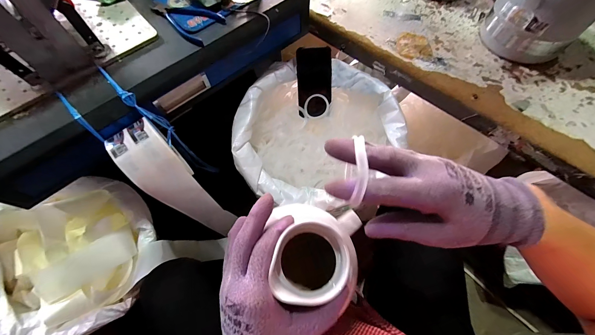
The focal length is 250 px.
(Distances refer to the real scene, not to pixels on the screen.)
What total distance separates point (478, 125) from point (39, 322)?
37.02 inches

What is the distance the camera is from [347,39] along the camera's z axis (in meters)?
0.565

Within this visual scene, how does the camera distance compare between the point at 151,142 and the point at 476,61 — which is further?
the point at 476,61

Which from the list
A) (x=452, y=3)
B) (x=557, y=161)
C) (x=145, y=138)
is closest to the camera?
(x=145, y=138)

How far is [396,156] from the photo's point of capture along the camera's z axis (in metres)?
0.211

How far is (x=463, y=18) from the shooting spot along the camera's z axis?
1.906ft

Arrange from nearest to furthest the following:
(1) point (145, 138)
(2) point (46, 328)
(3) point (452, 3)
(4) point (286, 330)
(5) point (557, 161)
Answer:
(4) point (286, 330)
(1) point (145, 138)
(5) point (557, 161)
(2) point (46, 328)
(3) point (452, 3)

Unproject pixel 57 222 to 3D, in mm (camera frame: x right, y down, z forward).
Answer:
(-501, 115, 528)

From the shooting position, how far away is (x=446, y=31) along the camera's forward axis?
0.557m

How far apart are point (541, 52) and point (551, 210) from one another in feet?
1.434

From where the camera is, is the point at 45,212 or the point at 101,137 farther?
the point at 45,212

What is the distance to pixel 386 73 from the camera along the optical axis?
1.830 ft

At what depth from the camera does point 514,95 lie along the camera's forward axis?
47.2 cm

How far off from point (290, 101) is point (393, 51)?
0.874 ft

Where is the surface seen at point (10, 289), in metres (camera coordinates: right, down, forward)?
(-0.675, 0.287, 0.592)

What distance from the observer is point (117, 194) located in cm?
61.8

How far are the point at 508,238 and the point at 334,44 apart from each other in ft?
1.766

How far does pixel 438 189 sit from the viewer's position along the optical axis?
0.640ft

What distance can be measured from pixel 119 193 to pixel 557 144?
2.982 ft

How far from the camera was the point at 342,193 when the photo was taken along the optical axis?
20.2 centimetres

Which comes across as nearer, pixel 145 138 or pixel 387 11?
pixel 145 138

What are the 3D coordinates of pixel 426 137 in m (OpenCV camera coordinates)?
(0.430, -0.102, 0.844)

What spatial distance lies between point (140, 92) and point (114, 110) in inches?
2.08
